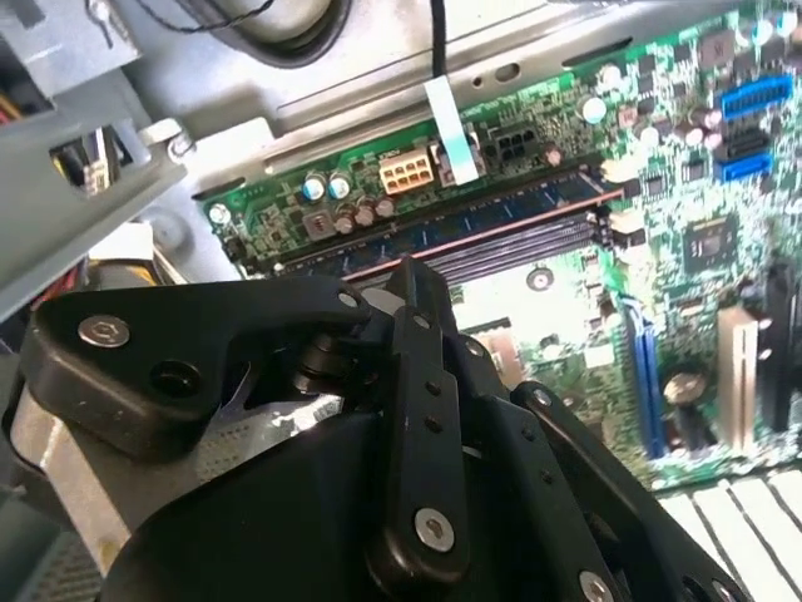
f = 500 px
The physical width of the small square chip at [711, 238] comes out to 2 cm.
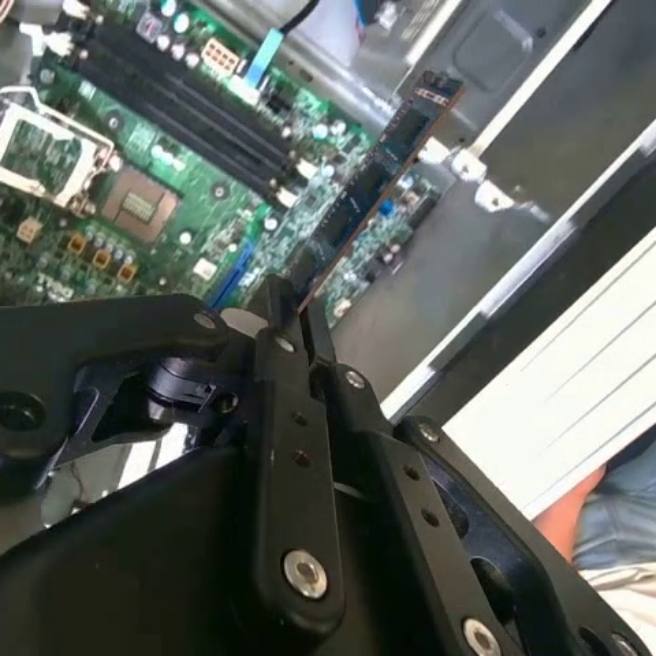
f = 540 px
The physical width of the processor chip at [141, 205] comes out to 4 cm.
